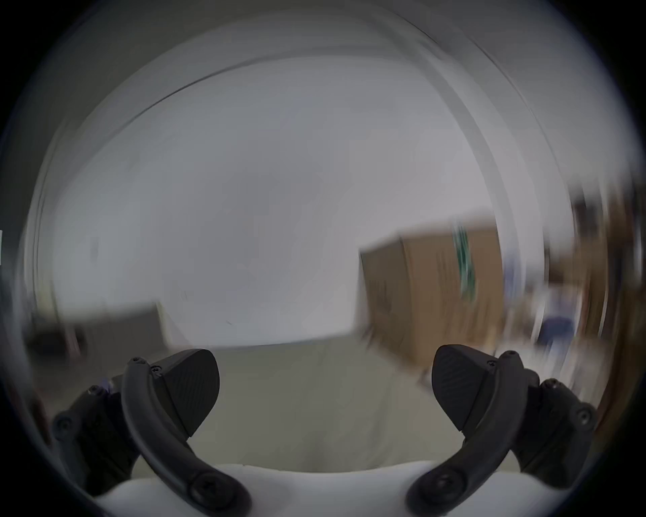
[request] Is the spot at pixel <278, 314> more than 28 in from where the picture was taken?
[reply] Yes
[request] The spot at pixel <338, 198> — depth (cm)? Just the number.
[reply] 123.0
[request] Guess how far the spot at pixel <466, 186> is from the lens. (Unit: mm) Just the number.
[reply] 1310
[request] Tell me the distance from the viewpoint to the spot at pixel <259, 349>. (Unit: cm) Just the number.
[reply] 100.5
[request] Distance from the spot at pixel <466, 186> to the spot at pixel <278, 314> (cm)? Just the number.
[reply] 184.7
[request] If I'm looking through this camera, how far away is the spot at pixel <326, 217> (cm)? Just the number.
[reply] 121.8
